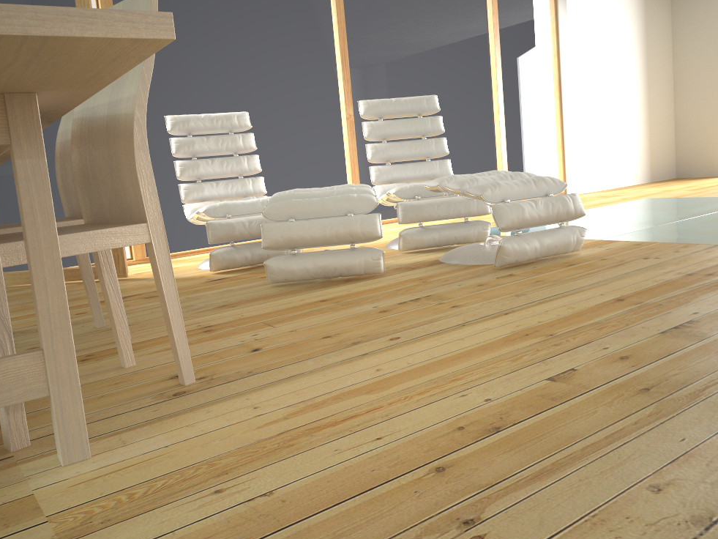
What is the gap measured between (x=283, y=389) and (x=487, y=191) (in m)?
1.71

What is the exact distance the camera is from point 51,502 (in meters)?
1.14

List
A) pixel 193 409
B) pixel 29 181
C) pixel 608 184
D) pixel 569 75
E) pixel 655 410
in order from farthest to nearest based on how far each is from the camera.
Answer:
pixel 608 184
pixel 569 75
pixel 193 409
pixel 655 410
pixel 29 181

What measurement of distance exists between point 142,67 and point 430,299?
136 cm

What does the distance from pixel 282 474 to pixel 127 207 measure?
848 mm

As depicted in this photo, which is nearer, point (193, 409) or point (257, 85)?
point (193, 409)

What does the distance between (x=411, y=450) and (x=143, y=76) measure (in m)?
1.09

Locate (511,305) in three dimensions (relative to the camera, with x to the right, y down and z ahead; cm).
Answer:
(53, 13, 227)

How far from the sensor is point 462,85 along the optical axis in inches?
243

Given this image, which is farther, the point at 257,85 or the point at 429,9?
the point at 429,9

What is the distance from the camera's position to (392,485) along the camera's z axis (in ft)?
3.57

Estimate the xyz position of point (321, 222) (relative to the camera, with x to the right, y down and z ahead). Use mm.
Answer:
(-174, -221, 3018)

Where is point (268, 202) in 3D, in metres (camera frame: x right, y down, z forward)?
(-0.45, -0.34, 3.26)

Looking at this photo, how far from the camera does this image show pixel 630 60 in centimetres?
752

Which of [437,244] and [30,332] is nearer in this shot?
[30,332]

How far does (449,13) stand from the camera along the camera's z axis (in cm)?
600

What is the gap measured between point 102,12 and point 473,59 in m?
5.85

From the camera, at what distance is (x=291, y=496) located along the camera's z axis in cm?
109

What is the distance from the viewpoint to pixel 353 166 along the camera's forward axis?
5.45 m

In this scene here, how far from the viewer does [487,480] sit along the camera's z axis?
108 centimetres

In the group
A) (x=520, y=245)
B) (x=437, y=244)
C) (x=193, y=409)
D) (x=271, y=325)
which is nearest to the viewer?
(x=193, y=409)

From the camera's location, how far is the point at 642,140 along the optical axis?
7.78 meters

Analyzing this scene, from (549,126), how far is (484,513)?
6.55 m
